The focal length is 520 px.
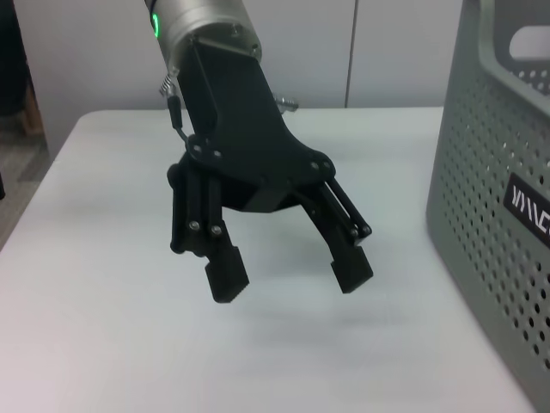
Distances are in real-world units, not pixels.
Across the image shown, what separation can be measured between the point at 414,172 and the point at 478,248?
0.647ft

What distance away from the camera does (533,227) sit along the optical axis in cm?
26.8

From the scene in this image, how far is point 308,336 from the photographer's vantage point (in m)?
0.330

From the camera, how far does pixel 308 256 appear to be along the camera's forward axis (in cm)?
39.9

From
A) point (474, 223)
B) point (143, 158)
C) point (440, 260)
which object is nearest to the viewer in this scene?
point (474, 223)

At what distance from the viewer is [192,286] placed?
0.368m

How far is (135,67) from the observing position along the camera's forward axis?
640 millimetres

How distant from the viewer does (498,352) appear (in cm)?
31.1

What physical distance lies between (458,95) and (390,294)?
14.2 cm

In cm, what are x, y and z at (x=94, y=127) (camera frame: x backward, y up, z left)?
(-59.0, 9.2, 21.0)

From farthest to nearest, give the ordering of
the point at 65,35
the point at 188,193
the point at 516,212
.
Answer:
the point at 65,35
the point at 516,212
the point at 188,193

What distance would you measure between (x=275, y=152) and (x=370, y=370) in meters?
0.143

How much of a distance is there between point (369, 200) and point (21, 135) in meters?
2.212

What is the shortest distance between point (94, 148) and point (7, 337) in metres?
0.266

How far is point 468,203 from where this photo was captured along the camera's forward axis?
33.9 centimetres

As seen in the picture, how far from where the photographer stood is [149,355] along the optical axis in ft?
1.035

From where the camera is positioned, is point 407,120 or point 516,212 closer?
point 516,212

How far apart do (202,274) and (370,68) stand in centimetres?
40.0

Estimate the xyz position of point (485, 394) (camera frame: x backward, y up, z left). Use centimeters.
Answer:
(-29.6, -10.4, -11.5)

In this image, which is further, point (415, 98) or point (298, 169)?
point (415, 98)

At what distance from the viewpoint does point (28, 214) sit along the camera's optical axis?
441 mm

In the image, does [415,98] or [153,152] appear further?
[415,98]

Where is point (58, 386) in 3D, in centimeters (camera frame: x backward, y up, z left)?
(-29.5, -10.0, 12.4)
